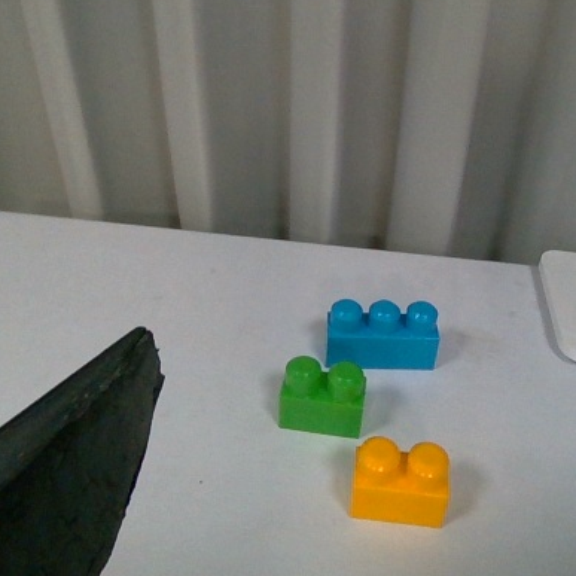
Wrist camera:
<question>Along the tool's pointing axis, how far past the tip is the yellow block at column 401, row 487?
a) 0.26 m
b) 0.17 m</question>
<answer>b</answer>
